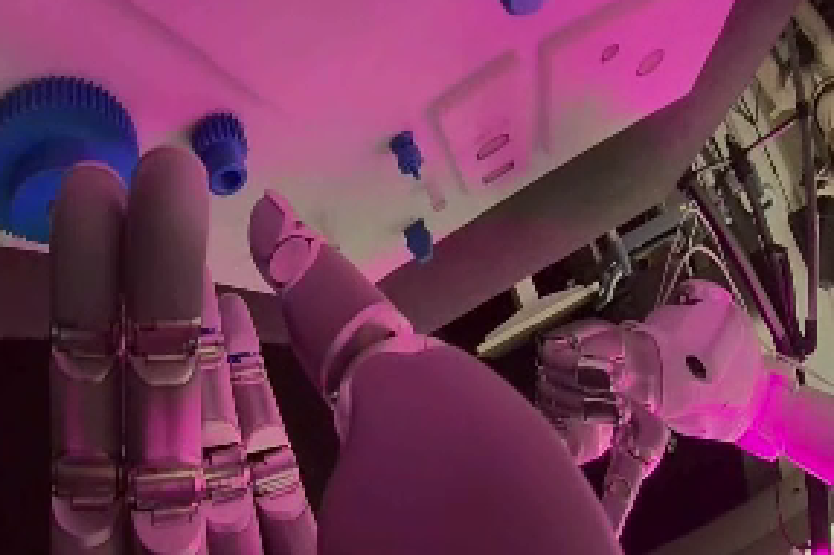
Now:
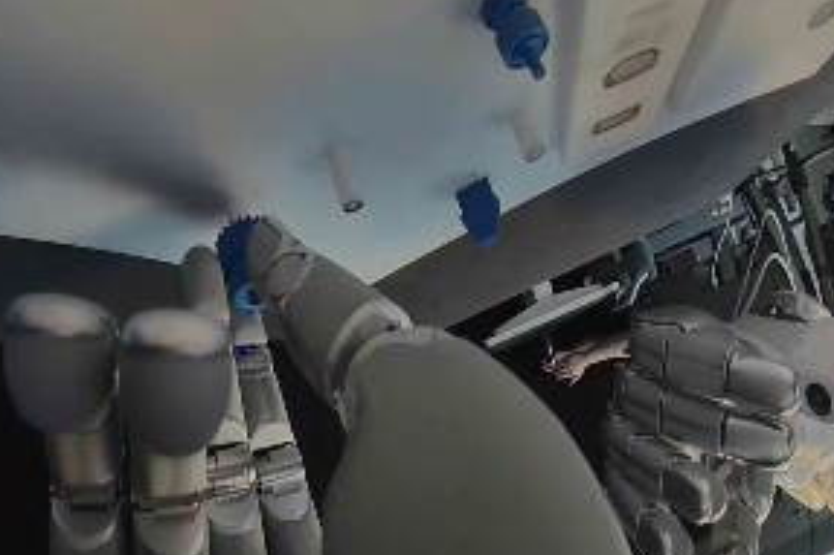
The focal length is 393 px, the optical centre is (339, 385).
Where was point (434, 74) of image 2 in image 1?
[370, 177]
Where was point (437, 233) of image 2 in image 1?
[395, 258]
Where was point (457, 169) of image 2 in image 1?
[399, 217]
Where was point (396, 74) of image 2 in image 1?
[350, 181]
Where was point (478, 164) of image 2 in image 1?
[412, 212]
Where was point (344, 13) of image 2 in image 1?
[320, 164]
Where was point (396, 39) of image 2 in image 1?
[347, 168]
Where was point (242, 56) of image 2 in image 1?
[275, 188]
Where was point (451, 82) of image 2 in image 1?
[382, 178]
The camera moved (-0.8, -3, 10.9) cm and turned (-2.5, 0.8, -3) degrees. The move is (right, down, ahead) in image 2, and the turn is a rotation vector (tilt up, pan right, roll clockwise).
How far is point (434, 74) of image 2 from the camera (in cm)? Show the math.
In image 1: (370, 177)
Lens distortion: too large to triangulate
Estimated depth ~ 10.4 cm
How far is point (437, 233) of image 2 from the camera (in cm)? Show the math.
In image 1: (395, 258)
Lens distortion: too large to triangulate
Estimated depth ~ 22.9 cm
